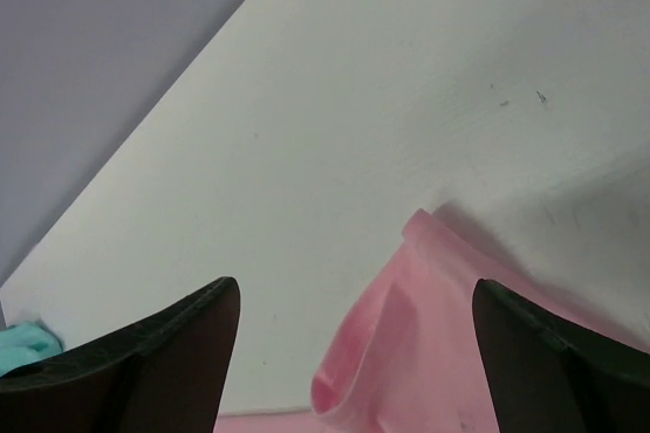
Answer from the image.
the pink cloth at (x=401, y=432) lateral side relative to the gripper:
right
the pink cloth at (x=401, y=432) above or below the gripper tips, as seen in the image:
below
